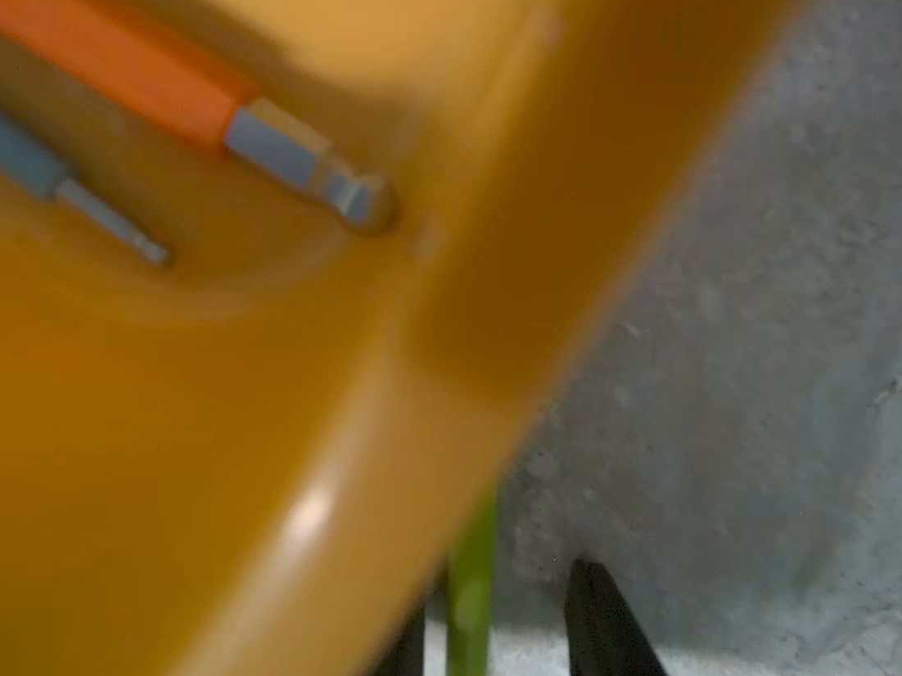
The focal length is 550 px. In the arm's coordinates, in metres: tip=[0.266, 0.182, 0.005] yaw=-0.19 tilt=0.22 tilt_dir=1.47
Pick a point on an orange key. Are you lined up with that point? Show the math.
Orange key: at (71, 36)
Where the gripper would land: (484, 596)
Offset right in the image ≈ -0.052 m
Offset up in the image ≈ 0.083 m
Image right, in the arm's axes = (cos(yaw), sin(yaw)) = (cos(-0.19), sin(-0.19)) = (0.982, -0.189)
Image up, in the arm's axes = (-sin(yaw), cos(yaw)) = (0.189, 0.982)
Move = offset right · image right + offset up · image up = -0.052 · (0.982, -0.189) + 0.083 · (0.189, 0.982) = (-0.035, 0.091) m
New position = tip + move = (0.266, 0.182) + (-0.035, 0.091) = (0.231, 0.273) m
Length of the move = √((-0.035)² + 0.091²) = 0.097 m
Lined up (within 0.02 m)? 0.097 ≥ 0.02, so no
